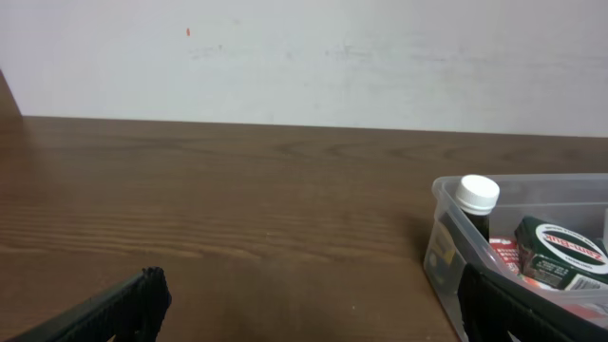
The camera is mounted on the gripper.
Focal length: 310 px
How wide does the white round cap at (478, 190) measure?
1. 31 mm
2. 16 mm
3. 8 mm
1
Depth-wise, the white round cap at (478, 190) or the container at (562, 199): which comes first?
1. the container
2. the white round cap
2
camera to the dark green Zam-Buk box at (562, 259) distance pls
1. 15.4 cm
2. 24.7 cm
2
